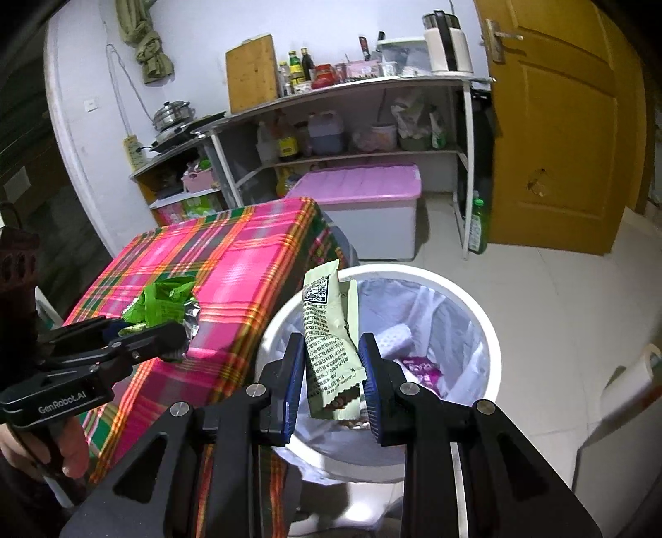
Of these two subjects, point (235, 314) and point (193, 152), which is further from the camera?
point (193, 152)

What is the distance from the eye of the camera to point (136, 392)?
0.20 meters

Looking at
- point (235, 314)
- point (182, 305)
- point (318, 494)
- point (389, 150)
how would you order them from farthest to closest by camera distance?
point (389, 150) > point (318, 494) > point (235, 314) > point (182, 305)

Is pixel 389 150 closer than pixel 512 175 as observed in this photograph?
No

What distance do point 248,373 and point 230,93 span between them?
4.850ft

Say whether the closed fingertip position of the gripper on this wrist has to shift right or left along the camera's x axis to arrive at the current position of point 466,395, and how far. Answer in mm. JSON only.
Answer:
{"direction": "right", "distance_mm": 140}

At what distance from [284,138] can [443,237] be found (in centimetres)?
91.5

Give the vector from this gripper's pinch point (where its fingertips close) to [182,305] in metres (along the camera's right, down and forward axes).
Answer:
(-0.103, -0.018, 0.026)

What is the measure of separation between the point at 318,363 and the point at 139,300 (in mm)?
137

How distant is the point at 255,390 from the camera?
77mm

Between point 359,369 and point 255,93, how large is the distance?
1.44 m

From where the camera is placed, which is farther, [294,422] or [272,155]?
[272,155]

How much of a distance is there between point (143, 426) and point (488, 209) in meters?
1.20

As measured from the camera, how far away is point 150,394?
201 millimetres

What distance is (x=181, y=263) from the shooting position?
15.62 inches

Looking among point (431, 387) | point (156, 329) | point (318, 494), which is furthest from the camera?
point (318, 494)

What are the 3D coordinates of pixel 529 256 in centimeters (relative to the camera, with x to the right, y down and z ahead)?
(90.1, -9.8, 88.1)

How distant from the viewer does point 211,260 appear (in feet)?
1.22

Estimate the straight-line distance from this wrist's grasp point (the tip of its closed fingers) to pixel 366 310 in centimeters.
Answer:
21.5

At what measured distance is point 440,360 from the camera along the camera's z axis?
0.32 meters

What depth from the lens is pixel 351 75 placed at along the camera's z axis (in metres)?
0.87

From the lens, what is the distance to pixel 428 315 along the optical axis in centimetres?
30.3

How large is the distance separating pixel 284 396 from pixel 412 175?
3.310ft

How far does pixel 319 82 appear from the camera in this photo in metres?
0.91

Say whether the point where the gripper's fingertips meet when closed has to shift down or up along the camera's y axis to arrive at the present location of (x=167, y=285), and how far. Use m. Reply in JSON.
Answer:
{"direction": "up", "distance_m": 0.031}

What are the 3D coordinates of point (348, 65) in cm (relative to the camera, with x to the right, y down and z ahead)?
(8.9, -97.0, 85.6)

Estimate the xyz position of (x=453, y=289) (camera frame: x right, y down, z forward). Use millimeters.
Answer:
(141, 13, 266)
